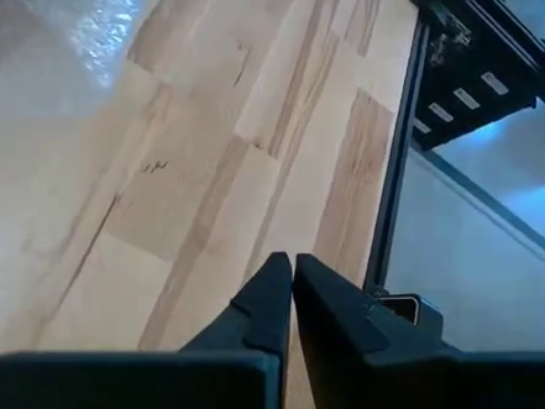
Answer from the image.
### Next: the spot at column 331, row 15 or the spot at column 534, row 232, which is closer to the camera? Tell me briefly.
The closer one is the spot at column 331, row 15.

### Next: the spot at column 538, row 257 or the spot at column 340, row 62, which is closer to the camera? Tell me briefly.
The spot at column 340, row 62 is nearer the lens.

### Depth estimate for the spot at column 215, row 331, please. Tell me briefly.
Its depth is about 2.5 inches.

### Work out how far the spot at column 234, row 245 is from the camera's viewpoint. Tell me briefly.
Roughly 10.1 inches.

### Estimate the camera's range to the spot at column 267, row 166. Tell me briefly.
I'd estimate 11.3 inches.

